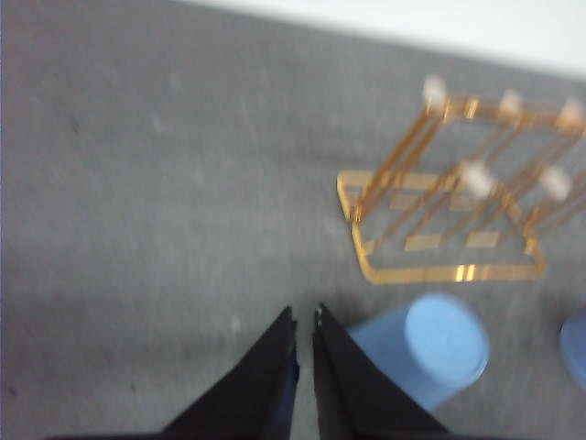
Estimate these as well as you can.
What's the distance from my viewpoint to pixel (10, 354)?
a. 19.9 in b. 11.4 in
b
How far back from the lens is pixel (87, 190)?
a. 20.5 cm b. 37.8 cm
b
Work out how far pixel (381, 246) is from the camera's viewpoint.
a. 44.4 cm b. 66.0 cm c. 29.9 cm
a
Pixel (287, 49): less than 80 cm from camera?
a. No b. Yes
b
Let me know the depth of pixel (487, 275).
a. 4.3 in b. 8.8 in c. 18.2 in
c
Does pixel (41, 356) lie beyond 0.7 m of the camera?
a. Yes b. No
b
